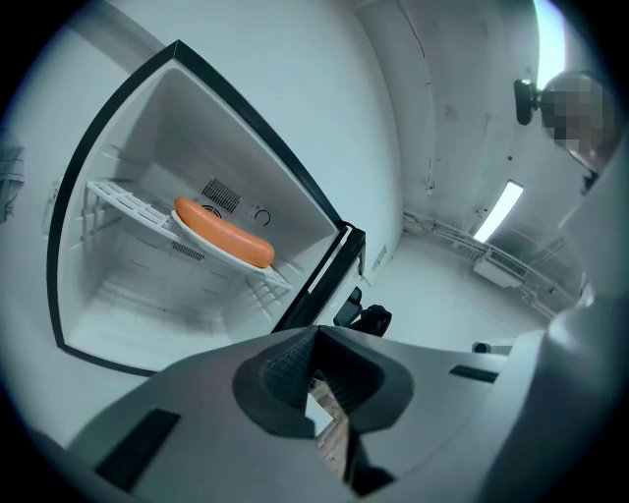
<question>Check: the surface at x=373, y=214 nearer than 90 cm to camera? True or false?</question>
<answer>false</answer>
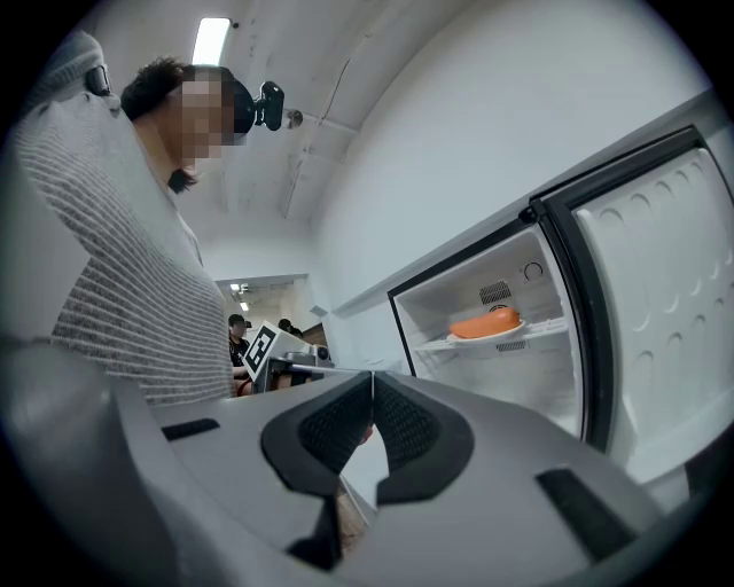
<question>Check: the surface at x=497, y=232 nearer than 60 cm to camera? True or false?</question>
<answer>true</answer>
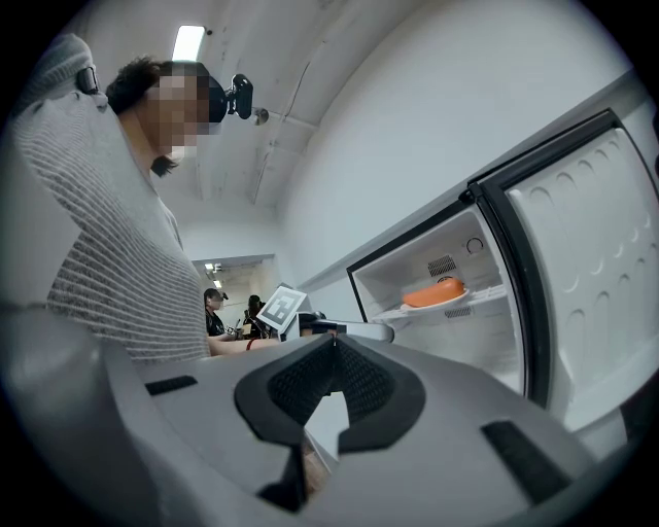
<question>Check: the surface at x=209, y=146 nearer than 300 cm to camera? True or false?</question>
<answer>true</answer>
